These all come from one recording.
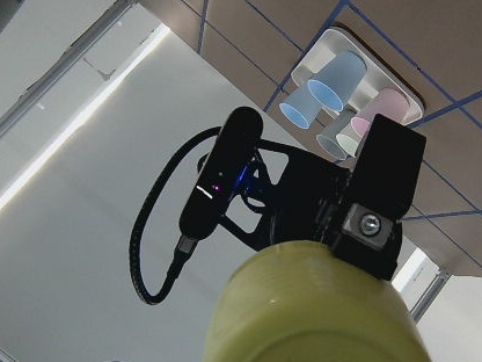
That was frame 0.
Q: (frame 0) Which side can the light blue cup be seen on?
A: right
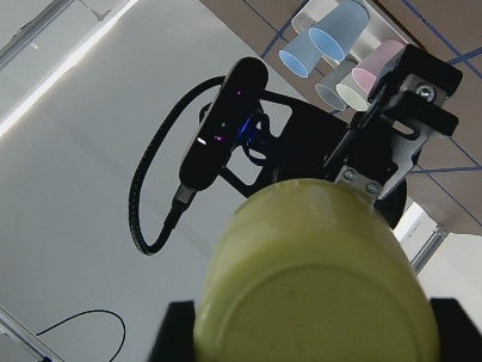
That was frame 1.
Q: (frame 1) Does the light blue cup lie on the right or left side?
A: right
